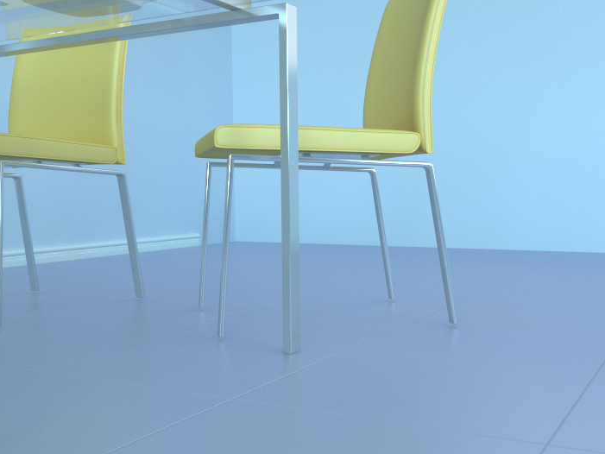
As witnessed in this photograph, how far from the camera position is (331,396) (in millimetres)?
971

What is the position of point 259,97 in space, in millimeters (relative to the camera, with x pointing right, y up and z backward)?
(-221, 665, -3961)

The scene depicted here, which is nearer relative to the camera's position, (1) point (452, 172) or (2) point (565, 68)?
(2) point (565, 68)

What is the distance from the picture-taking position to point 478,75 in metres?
3.35

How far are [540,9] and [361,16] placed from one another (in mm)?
834

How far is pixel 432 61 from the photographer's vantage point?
56.6 inches

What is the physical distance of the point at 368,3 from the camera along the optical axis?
11.8 ft

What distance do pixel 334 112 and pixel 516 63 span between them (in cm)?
89

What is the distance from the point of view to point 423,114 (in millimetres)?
1438

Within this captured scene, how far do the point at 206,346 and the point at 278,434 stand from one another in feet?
1.64

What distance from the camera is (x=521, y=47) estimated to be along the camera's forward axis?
3.24 metres

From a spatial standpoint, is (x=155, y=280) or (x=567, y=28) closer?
(x=155, y=280)

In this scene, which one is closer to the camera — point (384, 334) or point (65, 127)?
point (384, 334)

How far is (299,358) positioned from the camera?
3.93ft

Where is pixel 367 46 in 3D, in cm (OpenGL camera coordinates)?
(30, 84, -362)

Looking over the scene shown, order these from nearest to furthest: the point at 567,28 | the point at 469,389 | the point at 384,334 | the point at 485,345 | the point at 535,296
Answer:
the point at 469,389 < the point at 485,345 < the point at 384,334 < the point at 535,296 < the point at 567,28

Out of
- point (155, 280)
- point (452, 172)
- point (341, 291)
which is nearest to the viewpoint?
point (341, 291)

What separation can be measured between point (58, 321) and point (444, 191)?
223 centimetres

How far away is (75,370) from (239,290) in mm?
926

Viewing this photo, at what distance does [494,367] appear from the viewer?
1.12 metres

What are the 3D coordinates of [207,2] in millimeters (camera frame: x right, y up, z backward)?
(-146, 345, -1195)

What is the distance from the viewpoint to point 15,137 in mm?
1508

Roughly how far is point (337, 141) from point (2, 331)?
2.41ft
